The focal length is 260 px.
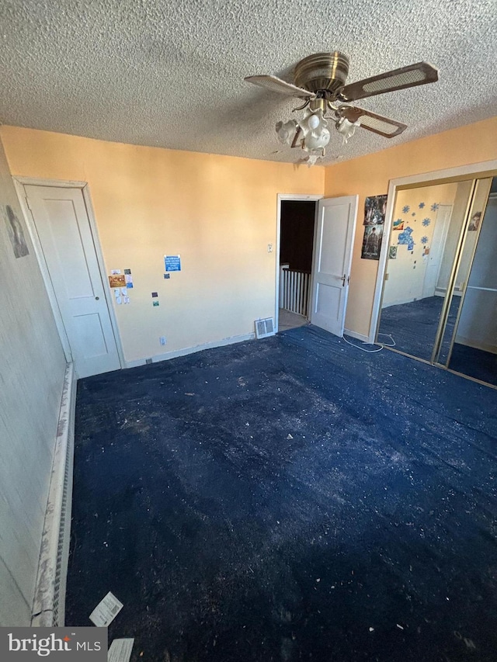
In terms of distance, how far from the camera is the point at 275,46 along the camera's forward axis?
1.37m

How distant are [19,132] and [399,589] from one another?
4.15 meters

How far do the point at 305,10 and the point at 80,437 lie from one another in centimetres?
305

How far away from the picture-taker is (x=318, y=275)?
433 centimetres

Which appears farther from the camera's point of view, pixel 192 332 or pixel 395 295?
pixel 395 295

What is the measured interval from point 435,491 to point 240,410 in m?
1.56

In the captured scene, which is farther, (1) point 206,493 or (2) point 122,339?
(2) point 122,339

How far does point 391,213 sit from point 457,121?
99cm

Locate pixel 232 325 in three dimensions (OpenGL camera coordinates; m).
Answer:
(-0.24, 0.08, -3.97)

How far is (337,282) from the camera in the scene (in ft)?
13.1

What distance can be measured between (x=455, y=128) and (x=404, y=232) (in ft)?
7.53

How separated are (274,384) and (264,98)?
2.49 m

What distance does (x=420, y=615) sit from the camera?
3.80ft

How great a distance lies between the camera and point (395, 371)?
10.2 feet

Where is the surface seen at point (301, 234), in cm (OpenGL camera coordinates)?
(120, 217, -593)

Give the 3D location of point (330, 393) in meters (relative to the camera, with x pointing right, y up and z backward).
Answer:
(0.85, -0.65, -2.72)

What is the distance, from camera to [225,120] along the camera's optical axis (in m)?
2.24

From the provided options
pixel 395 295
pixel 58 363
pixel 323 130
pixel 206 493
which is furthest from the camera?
pixel 395 295

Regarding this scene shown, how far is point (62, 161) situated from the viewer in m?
2.51

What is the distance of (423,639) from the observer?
1086 mm

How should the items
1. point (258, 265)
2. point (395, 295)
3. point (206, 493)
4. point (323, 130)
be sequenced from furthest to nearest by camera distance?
point (395, 295), point (258, 265), point (206, 493), point (323, 130)

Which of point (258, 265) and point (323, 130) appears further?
point (258, 265)

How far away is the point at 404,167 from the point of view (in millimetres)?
3066
